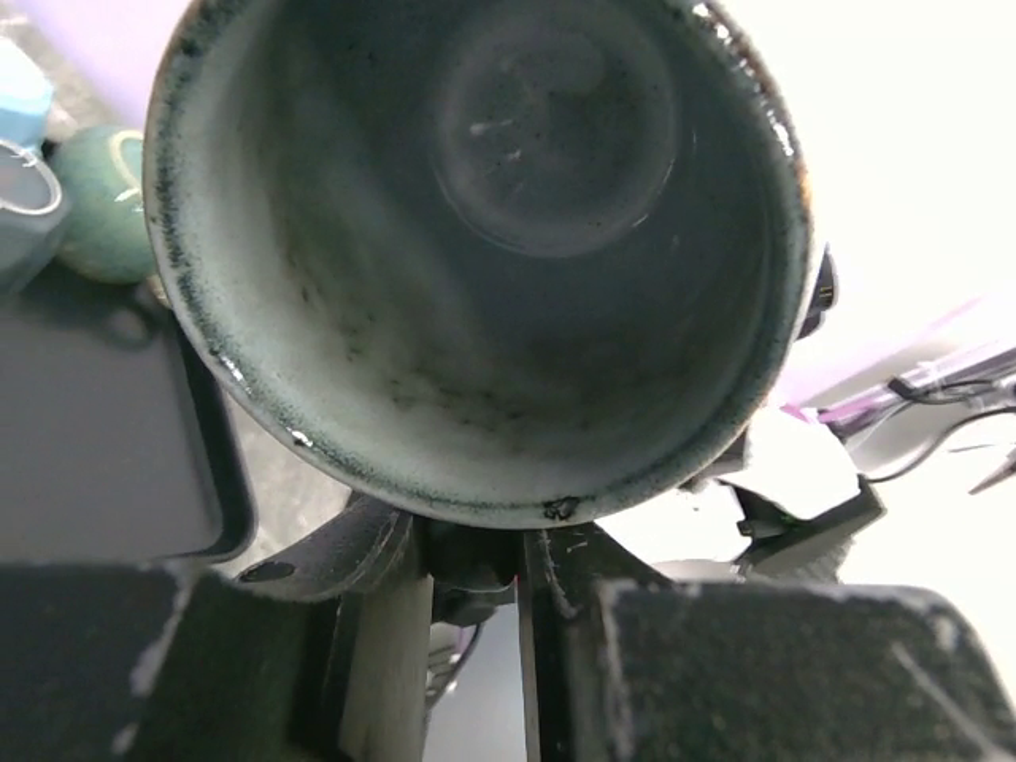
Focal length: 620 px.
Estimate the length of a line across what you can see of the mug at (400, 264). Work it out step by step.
Real size ≈ 8.2 cm
Opposite edges: (159, 264), (816, 264)
Apparent size = 816 - 159 = 657 px
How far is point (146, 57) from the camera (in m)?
0.60
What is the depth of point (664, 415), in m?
0.10
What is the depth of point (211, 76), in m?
0.07
